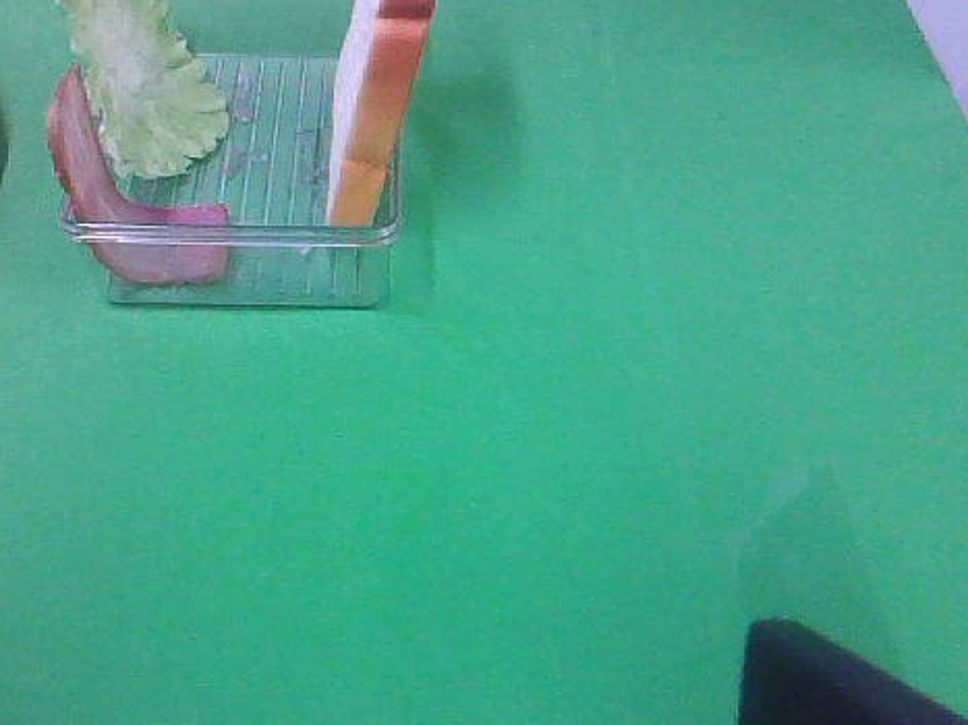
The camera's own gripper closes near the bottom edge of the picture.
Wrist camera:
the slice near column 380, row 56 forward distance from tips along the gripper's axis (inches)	11.1
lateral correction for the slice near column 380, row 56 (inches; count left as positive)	-0.7
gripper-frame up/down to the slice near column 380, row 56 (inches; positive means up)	2.7
